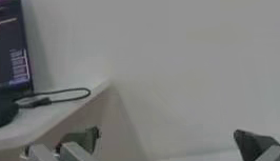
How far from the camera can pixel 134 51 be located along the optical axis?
0.793m

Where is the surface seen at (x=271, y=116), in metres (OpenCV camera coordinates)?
(0.277, 0.075, 0.728)

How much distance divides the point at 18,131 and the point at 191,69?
1.261 ft

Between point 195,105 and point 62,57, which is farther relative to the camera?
point 62,57

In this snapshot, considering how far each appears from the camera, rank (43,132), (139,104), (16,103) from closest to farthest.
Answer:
(43,132)
(16,103)
(139,104)

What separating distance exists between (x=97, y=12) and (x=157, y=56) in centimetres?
17.4

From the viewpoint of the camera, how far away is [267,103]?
2.382 ft

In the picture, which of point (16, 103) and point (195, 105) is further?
point (195, 105)

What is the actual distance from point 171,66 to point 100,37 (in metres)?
0.181

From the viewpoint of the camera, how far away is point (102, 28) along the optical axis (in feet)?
2.646

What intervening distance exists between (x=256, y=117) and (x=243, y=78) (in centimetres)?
8.8

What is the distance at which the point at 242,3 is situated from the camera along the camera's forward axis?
0.701 m

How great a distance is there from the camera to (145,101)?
80.8 cm

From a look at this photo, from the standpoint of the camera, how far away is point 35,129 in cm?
52.9

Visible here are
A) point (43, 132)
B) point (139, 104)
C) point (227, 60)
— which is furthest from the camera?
point (139, 104)

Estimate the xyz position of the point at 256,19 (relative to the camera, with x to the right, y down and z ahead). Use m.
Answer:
(0.241, -0.126, 0.699)

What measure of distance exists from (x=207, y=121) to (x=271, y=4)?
0.285 meters

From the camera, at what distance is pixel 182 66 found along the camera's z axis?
0.766 m

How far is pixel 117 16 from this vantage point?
0.790 metres

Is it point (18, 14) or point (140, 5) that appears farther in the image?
point (18, 14)

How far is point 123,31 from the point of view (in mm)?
792

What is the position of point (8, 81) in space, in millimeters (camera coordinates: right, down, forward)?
(-316, 1, 853)

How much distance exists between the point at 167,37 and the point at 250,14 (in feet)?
0.598
